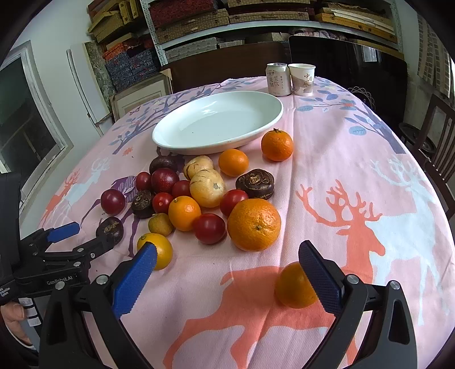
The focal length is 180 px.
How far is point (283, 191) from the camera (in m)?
0.195
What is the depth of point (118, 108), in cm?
119.7
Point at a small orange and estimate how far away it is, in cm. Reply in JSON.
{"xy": [277, 145], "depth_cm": 21.3}
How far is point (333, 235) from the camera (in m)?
0.147
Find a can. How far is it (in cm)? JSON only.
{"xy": [277, 72], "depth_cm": 35.1}
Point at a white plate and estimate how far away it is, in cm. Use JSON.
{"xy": [220, 122], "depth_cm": 33.4}
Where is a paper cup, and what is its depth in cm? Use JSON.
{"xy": [302, 73], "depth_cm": 32.8}
